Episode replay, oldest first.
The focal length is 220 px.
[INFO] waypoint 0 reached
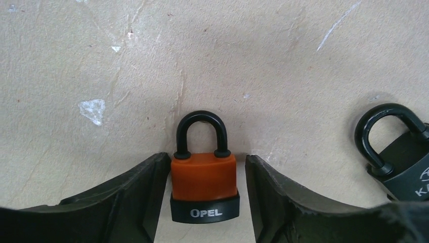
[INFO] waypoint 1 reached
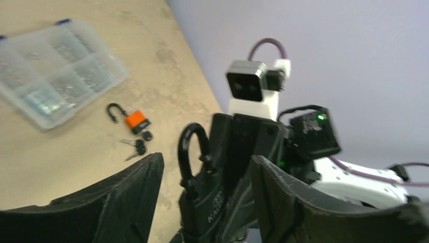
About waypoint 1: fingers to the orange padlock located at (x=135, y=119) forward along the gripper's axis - 241 mm
